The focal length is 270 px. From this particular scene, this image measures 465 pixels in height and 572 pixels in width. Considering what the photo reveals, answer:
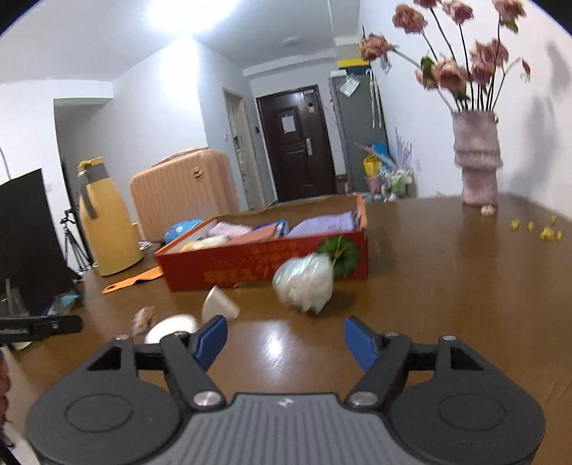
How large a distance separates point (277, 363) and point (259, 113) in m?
5.064

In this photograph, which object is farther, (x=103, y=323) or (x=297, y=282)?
(x=103, y=323)

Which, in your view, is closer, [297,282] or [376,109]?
[297,282]

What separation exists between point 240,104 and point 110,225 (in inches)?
159.35

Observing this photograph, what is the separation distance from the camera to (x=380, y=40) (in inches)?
14.49

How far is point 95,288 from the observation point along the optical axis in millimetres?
520

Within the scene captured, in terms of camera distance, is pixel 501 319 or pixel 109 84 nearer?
pixel 501 319

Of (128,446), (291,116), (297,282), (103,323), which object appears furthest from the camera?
(291,116)

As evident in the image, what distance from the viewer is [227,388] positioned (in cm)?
20.8

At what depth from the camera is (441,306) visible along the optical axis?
246 millimetres

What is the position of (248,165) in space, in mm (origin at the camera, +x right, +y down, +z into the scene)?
(-609, -1470, 3996)

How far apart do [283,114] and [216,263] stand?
4787mm

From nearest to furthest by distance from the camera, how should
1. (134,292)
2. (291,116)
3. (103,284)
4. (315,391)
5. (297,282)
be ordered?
(315,391)
(297,282)
(134,292)
(103,284)
(291,116)

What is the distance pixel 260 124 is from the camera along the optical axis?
4.511 meters

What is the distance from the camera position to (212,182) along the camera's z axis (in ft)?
2.138

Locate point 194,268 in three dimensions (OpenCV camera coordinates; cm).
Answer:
(-13.9, 1.5, 38.3)

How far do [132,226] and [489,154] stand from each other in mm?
927

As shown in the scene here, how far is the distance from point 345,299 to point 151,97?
344.7cm

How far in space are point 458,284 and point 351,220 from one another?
0.782 ft

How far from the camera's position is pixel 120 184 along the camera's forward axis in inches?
118.97

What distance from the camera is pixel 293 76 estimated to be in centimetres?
400.0

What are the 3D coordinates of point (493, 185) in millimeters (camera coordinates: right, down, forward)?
(510, -179, 490)

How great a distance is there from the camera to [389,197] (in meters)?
2.052
